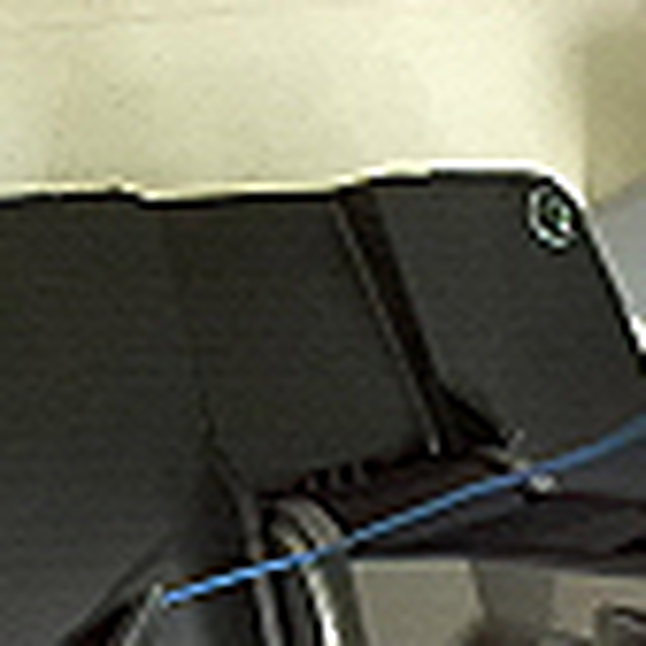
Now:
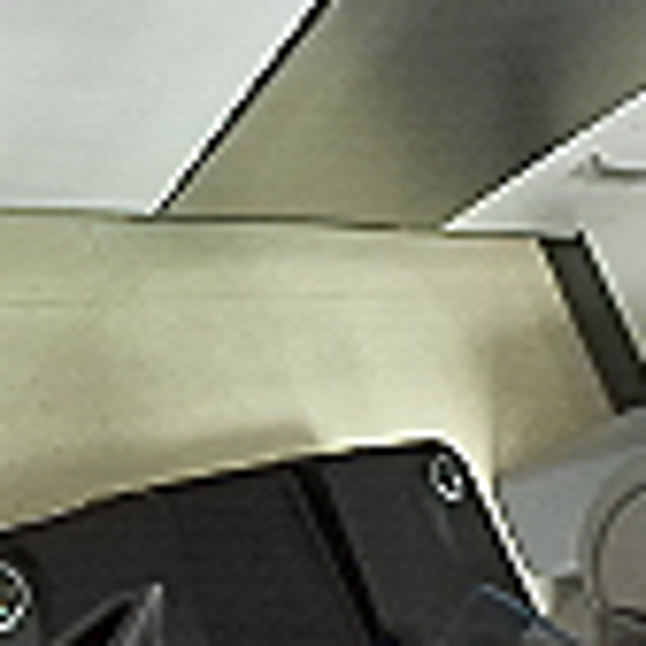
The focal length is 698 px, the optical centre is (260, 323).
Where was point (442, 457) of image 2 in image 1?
[543, 191]
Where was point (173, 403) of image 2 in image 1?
[215, 147]
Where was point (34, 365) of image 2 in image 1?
[46, 90]
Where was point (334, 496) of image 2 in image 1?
[387, 225]
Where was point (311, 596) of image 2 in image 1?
[346, 336]
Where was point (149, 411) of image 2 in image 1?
[186, 154]
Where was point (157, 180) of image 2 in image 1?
out of view
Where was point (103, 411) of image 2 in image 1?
[129, 149]
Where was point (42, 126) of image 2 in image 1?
out of view
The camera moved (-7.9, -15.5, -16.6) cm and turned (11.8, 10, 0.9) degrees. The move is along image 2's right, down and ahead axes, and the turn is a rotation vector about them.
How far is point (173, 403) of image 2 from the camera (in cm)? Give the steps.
In image 1: (215, 147)
Lens distortion: small
With the camera's turn undone = (215, 147) rotated by (-11.8, -10, -0.9) degrees = (91, 294)
Parallax in y = 294 - 403 = -109 px
Pixels from centre = 294 - 323 = -29 px
Depth = (focal length * move down - pixels from centre * move ahead) / parallax = (698 * (-15.5) - (-29) * (-16.6)) / (-109) = (-10819 - 481.4) / (-109) = -11300.4 / (-109) = 103.7 cm
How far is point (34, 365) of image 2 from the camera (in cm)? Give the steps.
In image 1: (46, 90)
Lens distortion: small
With the camera's turn undone = (46, 90) rotated by (-11.8, -10, -0.9) degrees = (-85, 235)
Parallax in y = 235 - 365 = -130 px
Pixels from centre = 235 - 323 = -88 px
Depth = (focal length * move down - pixels from centre * move ahead) / parallax = (698 * (-15.5) - (-88) * (-16.6)) / (-130) = (-10819 - 1460.8) / (-130) = -12279.8 / (-130) = 94.5 cm
